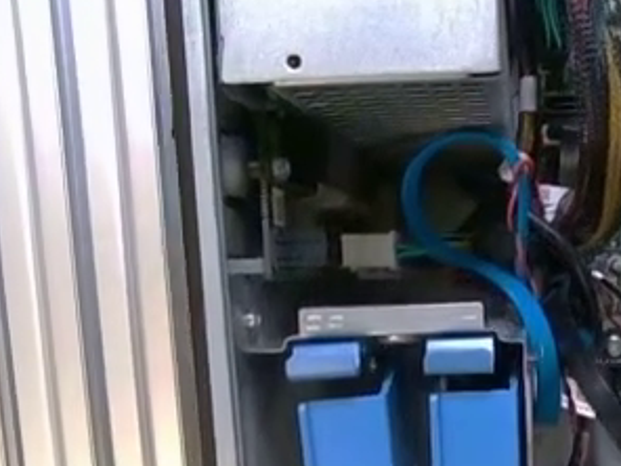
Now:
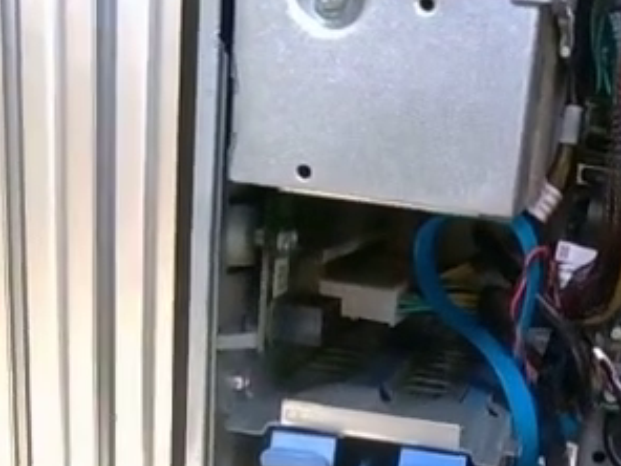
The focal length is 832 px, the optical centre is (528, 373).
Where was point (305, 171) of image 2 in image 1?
[294, 60]
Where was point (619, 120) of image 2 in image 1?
[579, 36]
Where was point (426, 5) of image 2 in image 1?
out of view
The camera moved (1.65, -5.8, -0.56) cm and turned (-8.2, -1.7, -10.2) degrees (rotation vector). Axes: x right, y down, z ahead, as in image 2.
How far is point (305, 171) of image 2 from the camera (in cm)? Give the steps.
In image 1: (294, 60)
Lens distortion: small
With the camera's turn undone = (294, 60) rotated by (8.2, 1.7, 10.2) degrees = (378, -119)
Disparity in y = -119 − 171 = -290 px
Pixels from centre = -119 − 373 = -492 px
Depth = (focal length × move down − pixels from centre × move ahead) ÷ disparity = (832 × (-5.8) − (-492) × (-0.56)) ÷ (-290) = (-4825.6 − 275.52) ÷ (-290) = -5101.12 ÷ (-290) = 17.6 cm
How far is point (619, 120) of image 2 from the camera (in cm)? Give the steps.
In image 1: (579, 36)
Lens distortion: small
With the camera's turn undone = (579, 36) rotated by (8.2, 1.7, 10.2) degrees = (683, -95)
Disparity in y = -95 − 120 = -215 px
Pixels from centre = -95 − 373 = -468 px
Depth = (focal length × move down − pixels from centre × move ahead) ÷ disparity = (832 × (-5.8) − (-468) × (-0.56)) ÷ (-215) = (-4825.6 − 262.08) ÷ (-215) = -5087.68 ÷ (-215) = 23.7 cm
